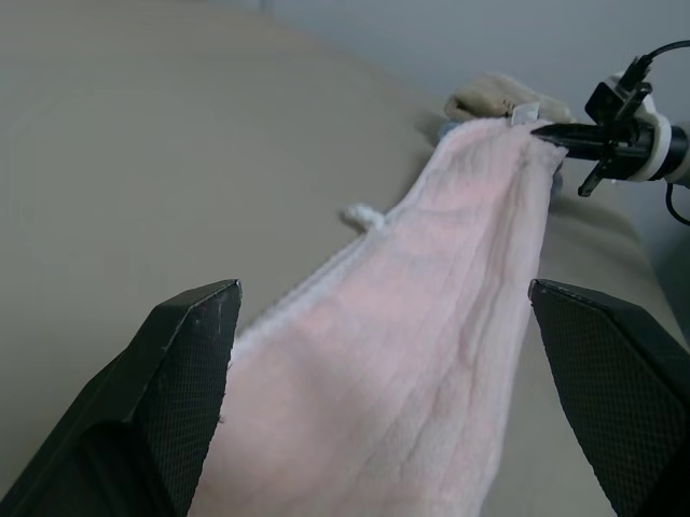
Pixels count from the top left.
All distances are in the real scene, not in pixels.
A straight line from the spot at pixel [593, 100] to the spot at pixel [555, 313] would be 0.42m long.
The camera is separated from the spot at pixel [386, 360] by 0.20m.
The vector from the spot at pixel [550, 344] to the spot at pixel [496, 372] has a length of 0.13m.
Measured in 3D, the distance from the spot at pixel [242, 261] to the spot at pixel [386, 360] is 0.09m.
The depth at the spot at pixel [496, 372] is 0.21m.
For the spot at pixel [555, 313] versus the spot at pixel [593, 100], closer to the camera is the spot at pixel [555, 313].
